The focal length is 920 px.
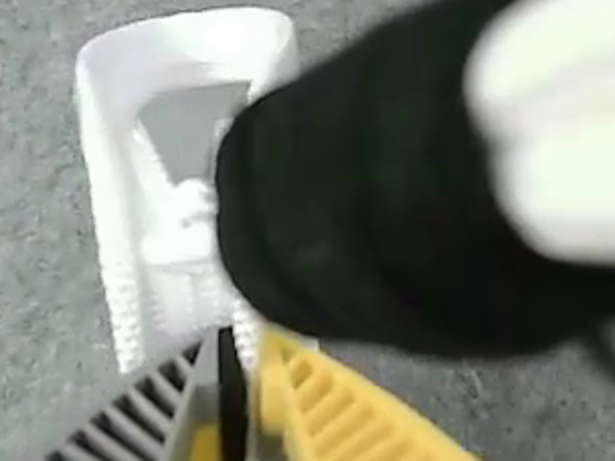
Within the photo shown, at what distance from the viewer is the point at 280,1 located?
365mm

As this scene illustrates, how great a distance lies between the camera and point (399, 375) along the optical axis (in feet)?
1.005

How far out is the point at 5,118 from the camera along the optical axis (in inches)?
14.22

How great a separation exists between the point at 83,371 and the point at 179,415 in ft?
0.718

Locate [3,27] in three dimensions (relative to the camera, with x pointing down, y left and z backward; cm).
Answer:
(-8.4, 12.6, -37.6)

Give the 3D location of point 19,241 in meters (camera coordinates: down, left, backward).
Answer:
(0.004, 0.107, -0.342)

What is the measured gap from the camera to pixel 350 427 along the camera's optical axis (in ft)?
0.381

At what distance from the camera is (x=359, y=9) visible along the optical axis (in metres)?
0.359

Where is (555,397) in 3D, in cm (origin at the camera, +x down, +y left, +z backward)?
(5.3, -7.9, -29.8)

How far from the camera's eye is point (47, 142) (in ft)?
1.164

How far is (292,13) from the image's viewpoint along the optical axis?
362 millimetres

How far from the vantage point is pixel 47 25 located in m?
0.374

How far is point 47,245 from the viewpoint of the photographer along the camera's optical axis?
33.9 centimetres
